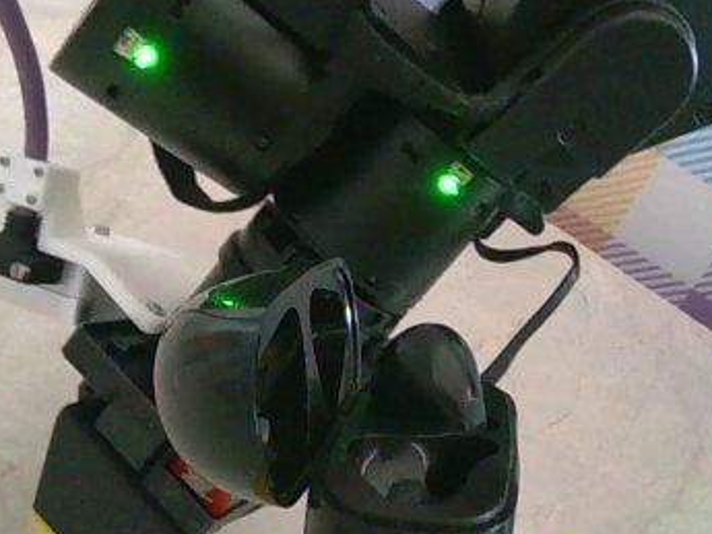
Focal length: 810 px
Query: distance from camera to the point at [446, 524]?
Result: 6.9 centimetres
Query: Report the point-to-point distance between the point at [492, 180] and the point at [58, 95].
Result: 41.7 centimetres
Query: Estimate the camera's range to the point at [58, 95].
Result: 55.4 centimetres
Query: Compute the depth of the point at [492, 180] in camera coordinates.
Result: 22.3 centimetres
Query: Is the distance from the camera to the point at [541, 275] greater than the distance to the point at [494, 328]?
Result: Yes
